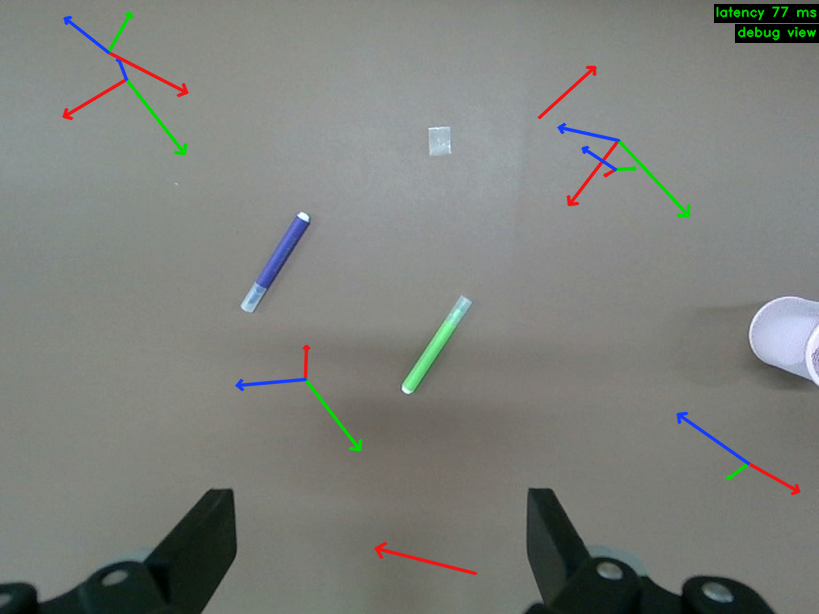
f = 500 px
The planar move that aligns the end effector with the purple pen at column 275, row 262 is 15 cm left and 8 cm up.
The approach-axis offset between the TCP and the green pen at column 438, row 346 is 40 cm.
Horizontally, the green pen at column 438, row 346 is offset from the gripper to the right.
